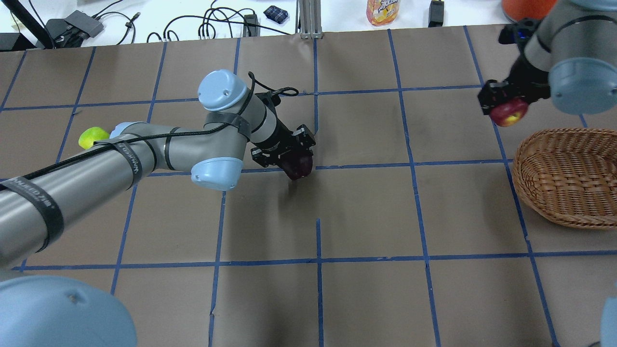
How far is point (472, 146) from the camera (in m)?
0.886
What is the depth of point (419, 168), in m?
0.868
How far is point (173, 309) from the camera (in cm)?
75.8
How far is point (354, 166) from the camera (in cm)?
87.9
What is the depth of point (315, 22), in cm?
100.7
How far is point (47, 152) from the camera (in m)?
0.949
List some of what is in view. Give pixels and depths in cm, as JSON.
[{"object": "dark blue checkered pouch", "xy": [274, 13], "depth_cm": 121.1}, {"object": "wicker basket", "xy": [569, 176], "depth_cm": 82.1}, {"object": "aluminium frame post", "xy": [311, 26], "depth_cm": 102.6}, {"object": "orange drink bottle", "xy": [378, 12], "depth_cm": 114.6}]
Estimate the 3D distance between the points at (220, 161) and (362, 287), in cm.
44.0
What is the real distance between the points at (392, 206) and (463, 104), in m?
0.369
